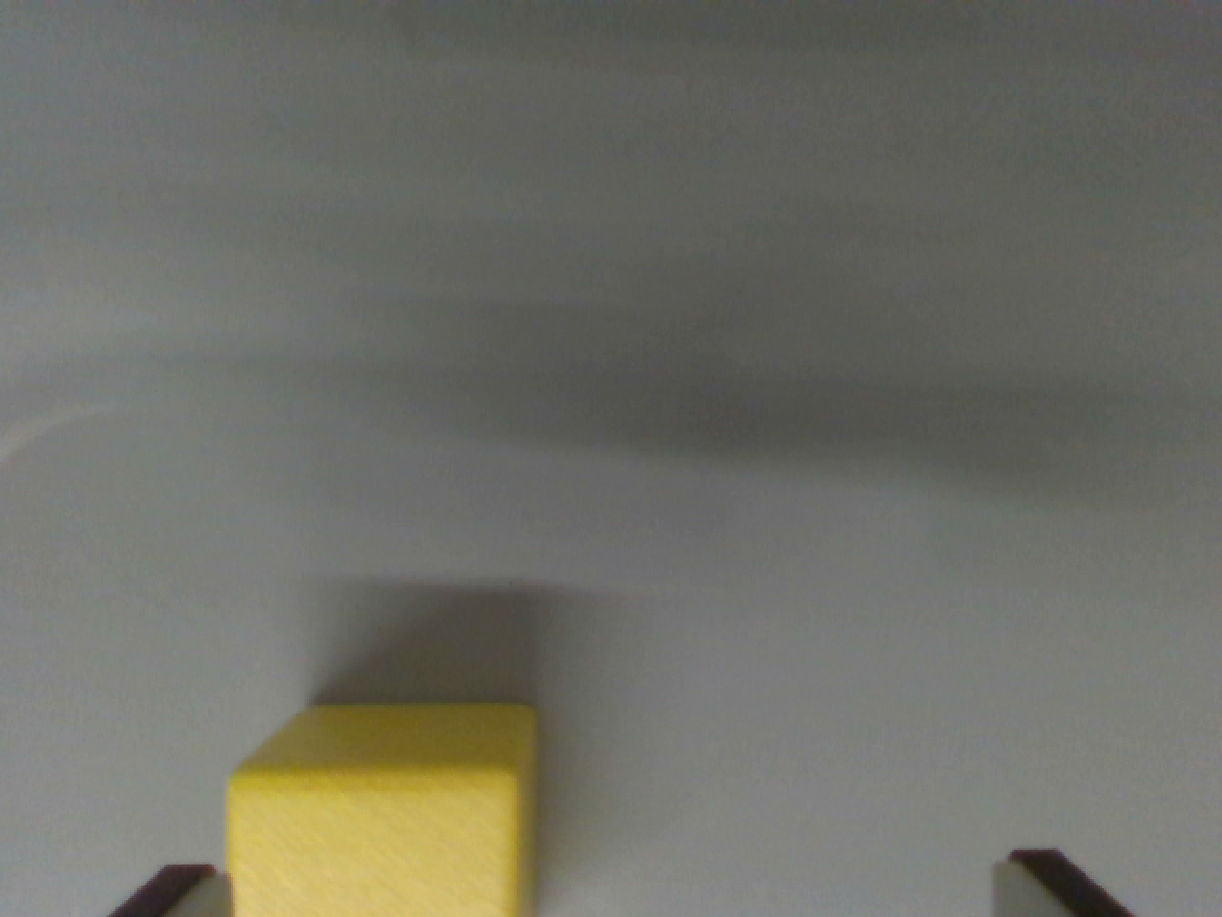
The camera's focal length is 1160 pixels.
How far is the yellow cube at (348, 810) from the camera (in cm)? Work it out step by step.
Physical span: about 4.5 cm
Edges: (228, 810), (529, 810)
Span in pixels = 529 - 228 = 301 px
Distance = focal length * physical span / span in pixels = 1160 * 4.5 / 301 = 17.3 cm
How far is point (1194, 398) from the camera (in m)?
0.221
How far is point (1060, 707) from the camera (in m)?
0.224
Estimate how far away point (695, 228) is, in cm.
22.0
